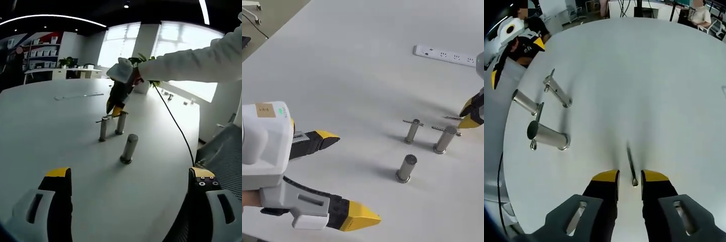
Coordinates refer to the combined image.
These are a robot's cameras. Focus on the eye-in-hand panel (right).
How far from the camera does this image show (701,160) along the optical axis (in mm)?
98

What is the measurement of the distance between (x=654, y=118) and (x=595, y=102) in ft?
0.290

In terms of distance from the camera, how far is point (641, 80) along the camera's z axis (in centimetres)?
16.0

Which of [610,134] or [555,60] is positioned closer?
[610,134]

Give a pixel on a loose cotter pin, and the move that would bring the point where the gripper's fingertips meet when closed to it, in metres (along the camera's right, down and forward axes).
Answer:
(631,164), offset (0.004, -0.012, 0.000)

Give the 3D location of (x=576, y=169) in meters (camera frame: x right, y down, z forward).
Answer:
(-0.042, 0.065, 0.132)

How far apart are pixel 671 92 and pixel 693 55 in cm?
18.1

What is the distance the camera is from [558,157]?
5.62 inches

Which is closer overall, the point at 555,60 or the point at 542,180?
the point at 542,180

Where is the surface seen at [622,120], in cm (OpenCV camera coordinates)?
(2.3, 0.0, 14.3)

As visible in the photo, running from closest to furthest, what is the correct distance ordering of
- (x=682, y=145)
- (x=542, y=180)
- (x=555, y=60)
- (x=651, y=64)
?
(x=682, y=145) < (x=542, y=180) < (x=651, y=64) < (x=555, y=60)

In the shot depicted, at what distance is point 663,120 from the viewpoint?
131 millimetres

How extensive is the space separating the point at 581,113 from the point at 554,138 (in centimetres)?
5.9

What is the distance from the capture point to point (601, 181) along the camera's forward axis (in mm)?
85

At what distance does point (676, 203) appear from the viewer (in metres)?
0.041

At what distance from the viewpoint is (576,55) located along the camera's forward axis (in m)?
0.223

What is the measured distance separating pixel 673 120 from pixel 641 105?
51 millimetres

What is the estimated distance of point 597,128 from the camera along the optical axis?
14.6 cm
